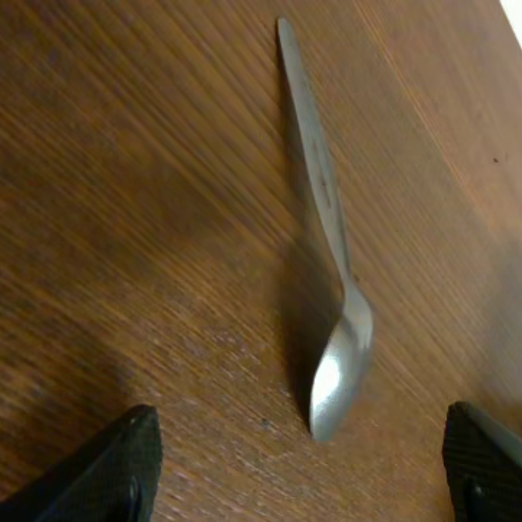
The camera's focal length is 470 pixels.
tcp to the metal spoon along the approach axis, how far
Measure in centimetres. 4.3 centimeters
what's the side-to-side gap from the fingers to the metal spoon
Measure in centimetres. right by 1.2 centimeters
